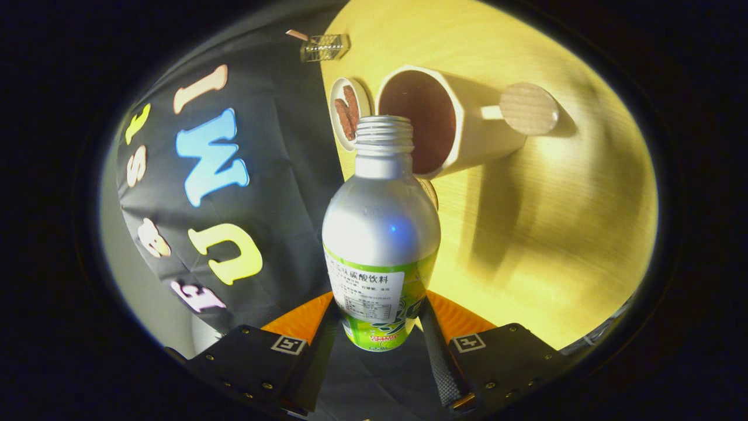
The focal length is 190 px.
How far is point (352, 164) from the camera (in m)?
0.519
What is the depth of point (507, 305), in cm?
23.2
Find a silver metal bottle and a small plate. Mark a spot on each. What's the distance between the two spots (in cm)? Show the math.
Silver metal bottle: at (380, 225), depth ≈ 7.7 cm
Small plate: at (336, 92), depth ≈ 36.2 cm
Offset in the image plane ≈ 37.0 cm
Depth offset = 36.2 - 7.7 = 28.5 cm
Straight-line distance = sqrt(offset in the image plane^2 + depth offset^2) = sqrt(37.0^2 + 28.5^2) = 46.7 cm
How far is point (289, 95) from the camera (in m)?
0.494
